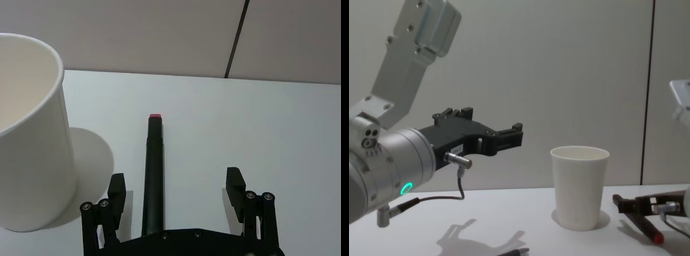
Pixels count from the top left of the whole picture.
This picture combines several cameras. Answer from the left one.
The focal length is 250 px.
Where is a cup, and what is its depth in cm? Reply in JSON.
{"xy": [13, 142], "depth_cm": 11.2}
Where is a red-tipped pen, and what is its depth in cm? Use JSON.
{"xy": [153, 181], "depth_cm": 19.8}
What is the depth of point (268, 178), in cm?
22.5
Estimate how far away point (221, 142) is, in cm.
25.1
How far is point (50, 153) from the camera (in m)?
0.140
